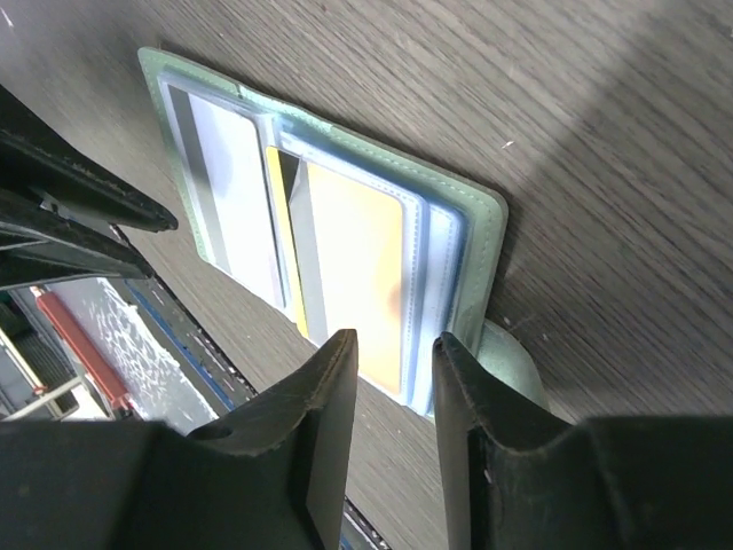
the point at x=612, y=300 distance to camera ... 11.0 centimeters.
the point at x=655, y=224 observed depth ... 9.4 centimeters.
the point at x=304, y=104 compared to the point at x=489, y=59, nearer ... The point at x=489, y=59.
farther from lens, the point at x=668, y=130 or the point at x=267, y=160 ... The point at x=267, y=160.
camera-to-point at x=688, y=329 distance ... 10.0 centimeters.
